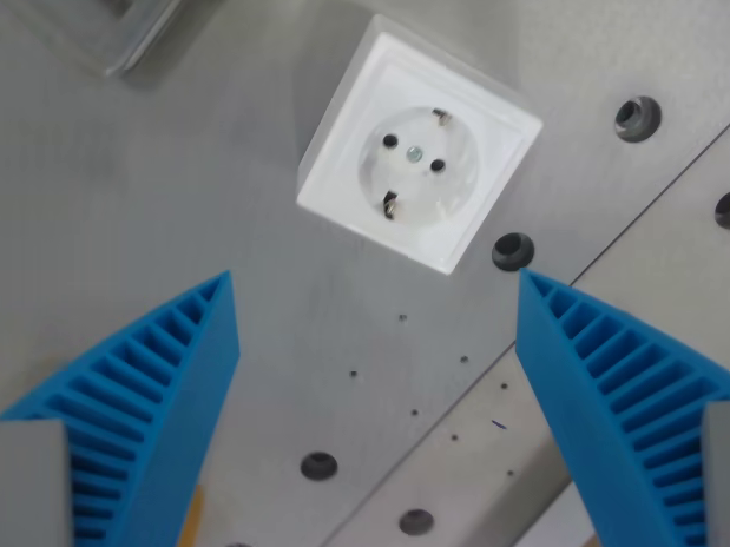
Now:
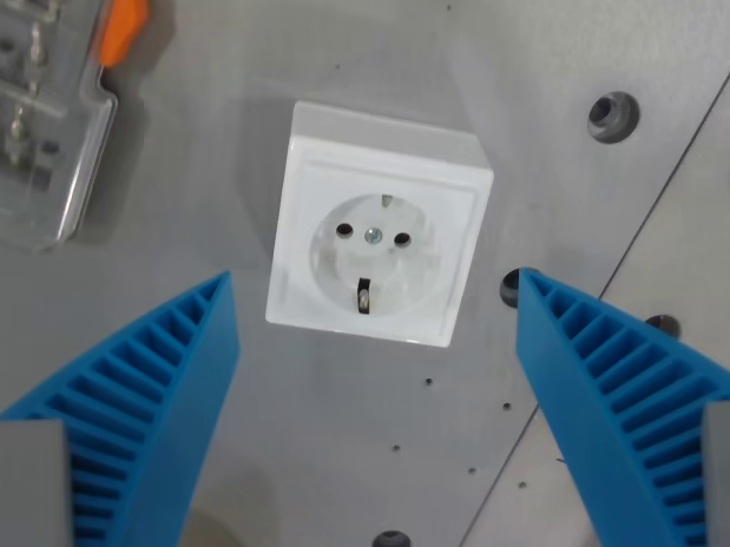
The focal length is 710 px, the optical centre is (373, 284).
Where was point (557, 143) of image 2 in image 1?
[585, 128]
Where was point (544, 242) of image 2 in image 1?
[545, 215]
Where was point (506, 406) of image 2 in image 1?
[463, 359]
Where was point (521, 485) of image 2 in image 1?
[454, 437]
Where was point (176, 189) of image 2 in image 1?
[235, 62]
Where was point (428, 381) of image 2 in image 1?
[402, 317]
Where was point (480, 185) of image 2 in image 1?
[528, 132]
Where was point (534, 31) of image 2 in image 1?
[598, 20]
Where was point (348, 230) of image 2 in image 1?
[393, 142]
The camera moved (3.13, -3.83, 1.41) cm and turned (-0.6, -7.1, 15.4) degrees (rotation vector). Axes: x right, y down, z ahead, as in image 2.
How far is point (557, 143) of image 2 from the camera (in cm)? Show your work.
In image 1: (585, 128)
Lens distortion: small
Corrected for the turn = (585, 128) rotated by (0.6, 7.1, -15.4) degrees = (631, 48)
Disparity in y = 48 - 143 = -95 px
Pixels from centre = 48 - 284 = -236 px
Depth = (focal length × move down - pixels from centre × move ahead) / disparity = (710 × (-3.83) - (-236) × 1.41) / (-95) = (-2719.3 - (-332.76)) / (-95) = -2386.54 / (-95) = 25.1 cm
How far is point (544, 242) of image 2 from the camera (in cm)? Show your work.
In image 1: (545, 215)
Lens distortion: small
Corrected for the turn = (545, 215) rotated by (0.6, 7.1, -15.4) degrees = (614, 148)
Disparity in y = 148 - 242 = -94 px
Pixels from centre = 148 - 284 = -136 px
Depth = (focal length × move down - pixels from centre × move ahead) / disparity = (710 × (-3.83) - (-136) × 1.41) / (-94) = (-2719.3 - (-191.76)) / (-94) = -2527.54 / (-94) = 26.9 cm
